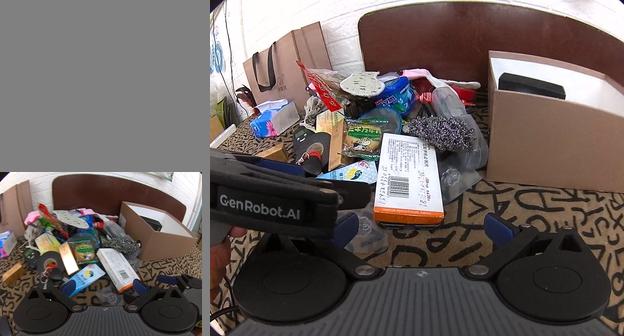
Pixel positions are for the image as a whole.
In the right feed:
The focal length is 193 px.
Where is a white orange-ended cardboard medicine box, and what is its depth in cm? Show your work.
Location: (407, 178)
Edge pixels: (377, 177), (440, 184)
Apparent size = √((440 − 377)² + (184 − 177)²) = 63 px
Real size ≈ 6.7 cm
Distance from the camera = focal length × real size / apparent size = 193 × 6.7 / 63 = 20.5 cm
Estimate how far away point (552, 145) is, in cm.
15.9
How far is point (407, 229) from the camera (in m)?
0.183
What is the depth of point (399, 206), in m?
0.180
